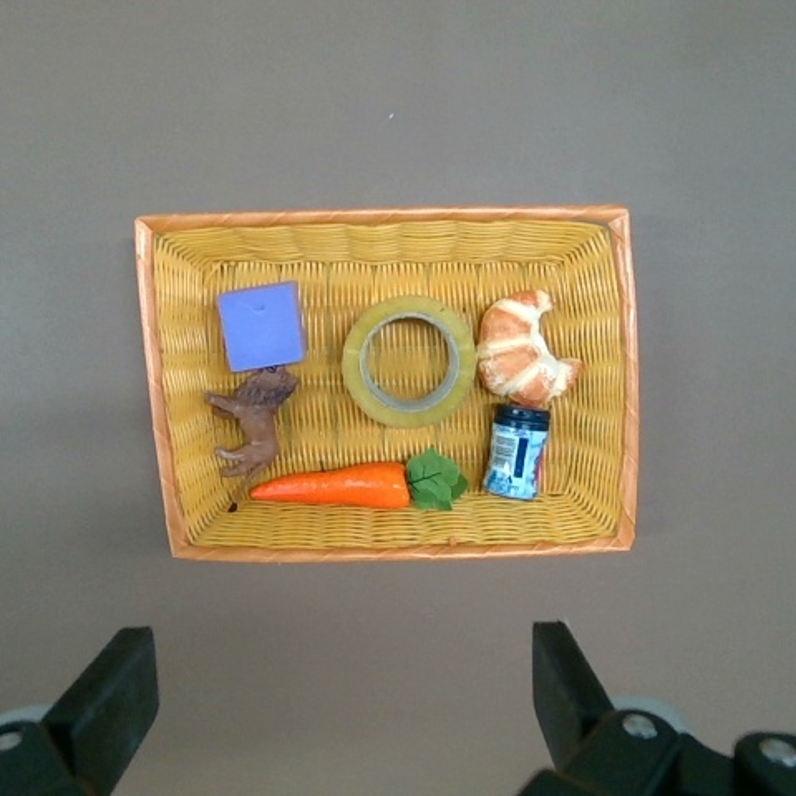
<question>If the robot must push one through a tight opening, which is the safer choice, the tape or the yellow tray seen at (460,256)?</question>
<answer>the tape</answer>
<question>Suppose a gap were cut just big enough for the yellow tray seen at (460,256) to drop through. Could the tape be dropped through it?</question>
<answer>yes</answer>
